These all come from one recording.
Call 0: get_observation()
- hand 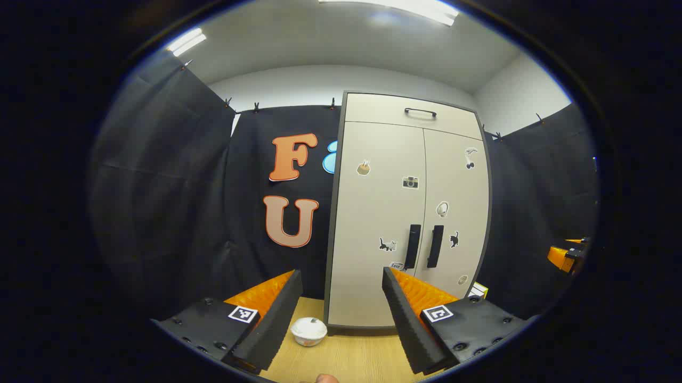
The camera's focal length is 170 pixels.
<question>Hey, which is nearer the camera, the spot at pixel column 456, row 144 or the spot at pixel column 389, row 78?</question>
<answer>spot at pixel column 456, row 144</answer>
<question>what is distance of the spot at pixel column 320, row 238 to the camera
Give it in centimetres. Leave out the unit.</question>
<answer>98.8</answer>
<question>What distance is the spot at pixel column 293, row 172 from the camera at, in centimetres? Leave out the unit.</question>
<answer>102.7</answer>
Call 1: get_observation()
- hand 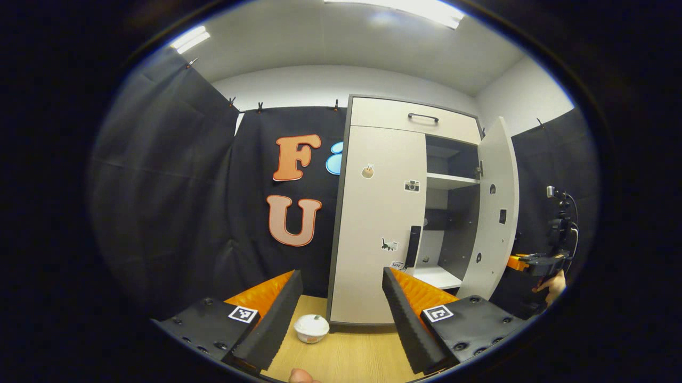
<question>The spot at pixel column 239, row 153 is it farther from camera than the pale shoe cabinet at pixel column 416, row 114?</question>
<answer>yep</answer>
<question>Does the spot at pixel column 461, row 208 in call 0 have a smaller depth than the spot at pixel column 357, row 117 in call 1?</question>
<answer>yep</answer>
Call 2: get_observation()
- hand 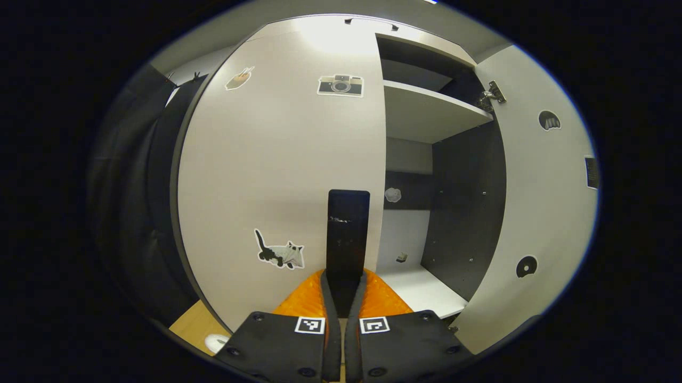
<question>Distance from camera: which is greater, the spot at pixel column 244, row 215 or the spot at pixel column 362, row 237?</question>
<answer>spot at pixel column 244, row 215</answer>
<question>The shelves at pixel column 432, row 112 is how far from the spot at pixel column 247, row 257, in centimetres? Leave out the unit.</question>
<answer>36.0</answer>
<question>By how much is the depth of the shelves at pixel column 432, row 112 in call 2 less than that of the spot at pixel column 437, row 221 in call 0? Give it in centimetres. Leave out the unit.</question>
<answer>22.9</answer>
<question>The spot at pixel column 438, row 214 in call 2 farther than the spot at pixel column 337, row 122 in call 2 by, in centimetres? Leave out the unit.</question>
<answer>27.1</answer>
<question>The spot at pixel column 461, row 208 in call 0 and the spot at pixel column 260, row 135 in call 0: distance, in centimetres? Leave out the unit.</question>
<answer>126.8</answer>
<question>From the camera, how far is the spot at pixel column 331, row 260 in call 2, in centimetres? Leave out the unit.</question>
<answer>12.0</answer>
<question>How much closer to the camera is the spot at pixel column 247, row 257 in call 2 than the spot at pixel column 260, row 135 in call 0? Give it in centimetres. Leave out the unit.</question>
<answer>90.8</answer>
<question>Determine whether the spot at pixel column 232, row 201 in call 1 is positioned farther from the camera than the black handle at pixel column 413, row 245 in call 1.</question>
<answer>yep</answer>
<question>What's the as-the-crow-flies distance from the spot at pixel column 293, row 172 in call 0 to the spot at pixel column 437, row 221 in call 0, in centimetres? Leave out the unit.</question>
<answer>85.7</answer>
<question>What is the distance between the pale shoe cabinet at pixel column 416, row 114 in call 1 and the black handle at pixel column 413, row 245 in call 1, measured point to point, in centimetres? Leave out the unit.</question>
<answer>51.2</answer>
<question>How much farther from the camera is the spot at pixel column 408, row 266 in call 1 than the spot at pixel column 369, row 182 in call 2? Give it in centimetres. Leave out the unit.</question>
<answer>29.6</answer>
